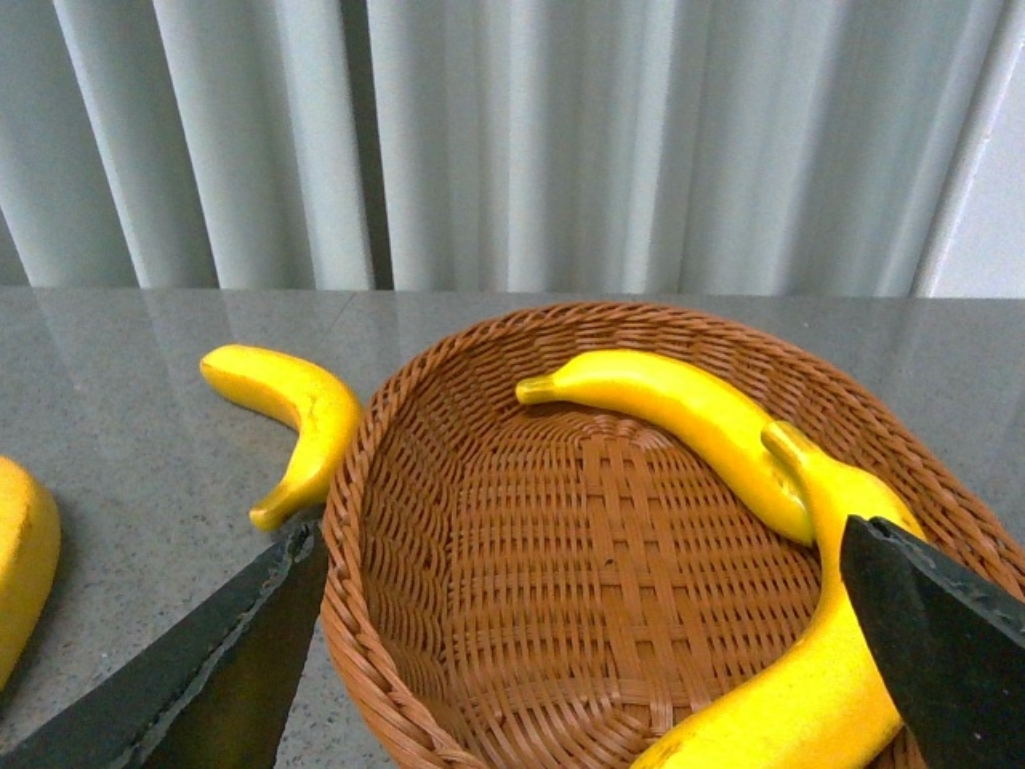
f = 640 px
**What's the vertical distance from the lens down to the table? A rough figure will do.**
23cm

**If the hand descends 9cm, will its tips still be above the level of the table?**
yes

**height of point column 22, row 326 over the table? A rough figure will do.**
0cm

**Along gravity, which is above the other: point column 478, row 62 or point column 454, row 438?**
point column 478, row 62

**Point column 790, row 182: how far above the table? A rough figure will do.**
11cm

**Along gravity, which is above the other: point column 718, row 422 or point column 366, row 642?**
point column 366, row 642

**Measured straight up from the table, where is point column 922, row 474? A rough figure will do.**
6cm

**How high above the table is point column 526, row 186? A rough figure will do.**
10cm

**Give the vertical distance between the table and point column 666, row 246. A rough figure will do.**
4cm

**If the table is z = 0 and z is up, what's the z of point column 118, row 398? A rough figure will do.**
0cm

